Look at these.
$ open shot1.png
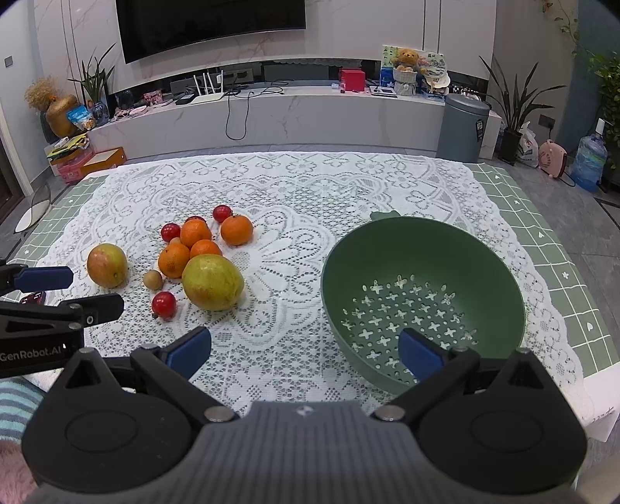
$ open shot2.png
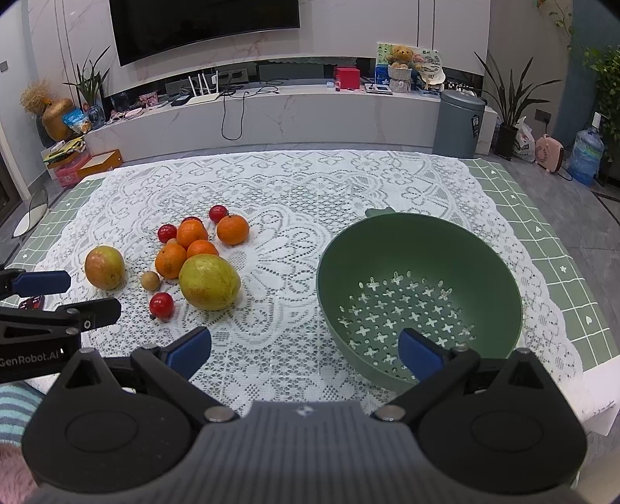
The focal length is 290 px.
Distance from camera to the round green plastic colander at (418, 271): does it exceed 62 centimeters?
No
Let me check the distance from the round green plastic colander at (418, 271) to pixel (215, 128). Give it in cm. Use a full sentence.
The round green plastic colander at (418, 271) and pixel (215, 128) sit about 160.1 centimeters from each other.
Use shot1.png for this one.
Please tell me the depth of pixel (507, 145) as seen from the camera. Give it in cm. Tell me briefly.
Pixel (507, 145) is at a depth of 145.2 centimeters.
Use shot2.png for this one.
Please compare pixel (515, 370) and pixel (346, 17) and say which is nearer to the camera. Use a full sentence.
Pixel (515, 370) and pixel (346, 17) differ in depth, and the closer of them is pixel (515, 370).
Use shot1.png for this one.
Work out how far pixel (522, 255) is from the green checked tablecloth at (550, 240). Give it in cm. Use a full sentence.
The distance from pixel (522, 255) to the green checked tablecloth at (550, 240) is 10.8 centimeters.
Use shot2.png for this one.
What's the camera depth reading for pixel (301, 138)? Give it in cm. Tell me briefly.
The distance from the camera to pixel (301, 138) is 158.4 centimeters.
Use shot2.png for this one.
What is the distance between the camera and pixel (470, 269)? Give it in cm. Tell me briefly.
The camera is separated from pixel (470, 269) by 28.9 centimeters.
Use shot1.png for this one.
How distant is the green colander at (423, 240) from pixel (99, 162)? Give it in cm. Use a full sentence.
Measured in 3D, the distance from pixel (99, 162) to the green colander at (423, 240) is 205.6 centimeters.
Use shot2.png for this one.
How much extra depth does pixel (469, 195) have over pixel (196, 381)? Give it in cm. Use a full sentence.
Behind pixel (196, 381), at a greater camera distance, sits pixel (469, 195), by 21.1 centimeters.
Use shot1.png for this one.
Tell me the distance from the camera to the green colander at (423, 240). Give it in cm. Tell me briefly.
The depth of the green colander at (423, 240) is 31.3 centimeters.
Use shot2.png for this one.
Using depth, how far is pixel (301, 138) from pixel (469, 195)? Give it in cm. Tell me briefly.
Between pixel (301, 138) and pixel (469, 195), the distance is 129.8 centimeters.
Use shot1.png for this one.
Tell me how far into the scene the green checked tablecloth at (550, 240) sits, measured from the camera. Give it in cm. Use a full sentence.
The estimated depth of the green checked tablecloth at (550, 240) from the camera is 38.8 centimeters.
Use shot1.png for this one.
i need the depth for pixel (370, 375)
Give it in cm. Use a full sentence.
From where the picture was taken, pixel (370, 375) is about 20.6 centimeters away.
